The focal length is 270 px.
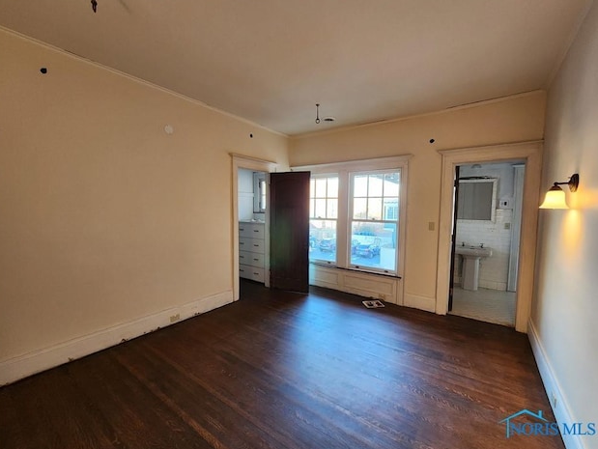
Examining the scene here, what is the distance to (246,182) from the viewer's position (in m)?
5.90

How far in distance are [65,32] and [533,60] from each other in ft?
12.9

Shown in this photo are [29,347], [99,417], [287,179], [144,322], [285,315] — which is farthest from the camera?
[287,179]

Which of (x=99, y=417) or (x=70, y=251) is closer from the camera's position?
(x=99, y=417)

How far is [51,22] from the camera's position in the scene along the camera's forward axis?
1977mm

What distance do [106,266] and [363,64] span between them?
3.18 meters

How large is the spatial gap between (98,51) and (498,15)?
316 cm

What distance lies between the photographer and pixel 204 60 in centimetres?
244

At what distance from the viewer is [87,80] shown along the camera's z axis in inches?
98.2

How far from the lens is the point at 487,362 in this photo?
255cm

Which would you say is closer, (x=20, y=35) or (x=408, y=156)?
(x=20, y=35)

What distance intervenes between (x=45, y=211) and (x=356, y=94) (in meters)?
3.29

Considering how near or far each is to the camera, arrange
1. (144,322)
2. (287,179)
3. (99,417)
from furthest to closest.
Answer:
(287,179), (144,322), (99,417)

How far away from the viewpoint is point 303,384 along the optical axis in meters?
2.22

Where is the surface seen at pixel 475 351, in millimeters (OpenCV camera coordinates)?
(1821, 1314, 2743)

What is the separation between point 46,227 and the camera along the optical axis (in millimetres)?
2309

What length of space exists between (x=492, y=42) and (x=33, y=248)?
13.5 ft

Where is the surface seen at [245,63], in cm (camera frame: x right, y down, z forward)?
(-49, -150, 247)

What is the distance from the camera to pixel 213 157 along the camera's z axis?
366cm

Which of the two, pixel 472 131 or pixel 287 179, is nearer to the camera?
pixel 472 131

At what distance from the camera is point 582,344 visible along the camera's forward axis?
1547 millimetres

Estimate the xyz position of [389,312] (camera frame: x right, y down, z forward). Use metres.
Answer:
(1.27, 1.23, 3.74)

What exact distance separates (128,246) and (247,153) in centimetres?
216
